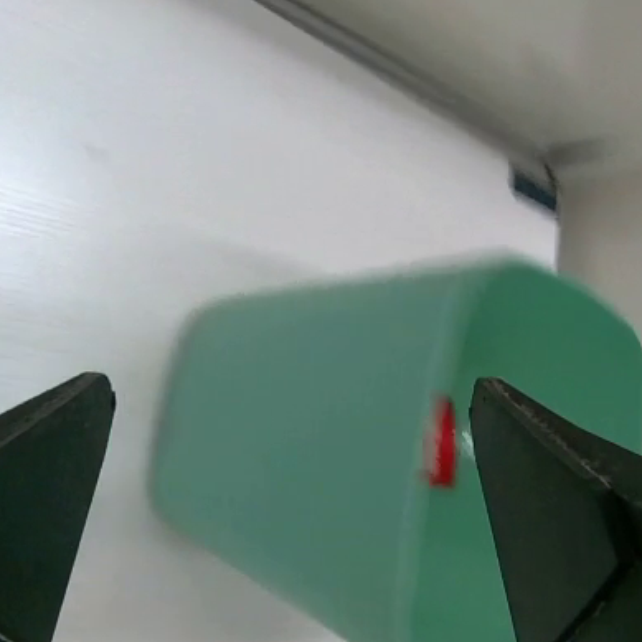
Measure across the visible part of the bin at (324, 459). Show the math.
Real span ≈ 18.0 cm
Edges: (313, 616), (471, 260)
Span in pixels = √((471 - 313)² + (616 - 260)²) = 389 px
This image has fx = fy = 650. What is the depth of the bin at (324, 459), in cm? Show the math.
Depth = focal length × real span / span in pixels = 650 × 18.0 / 389 = 30.1 cm
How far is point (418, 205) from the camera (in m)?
0.647
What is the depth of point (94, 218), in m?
0.438
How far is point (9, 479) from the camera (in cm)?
10.2
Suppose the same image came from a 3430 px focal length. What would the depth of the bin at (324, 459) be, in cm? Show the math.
Depth = focal length × real span / span in pixels = 3430 × 18.0 / 389 = 158.7 cm
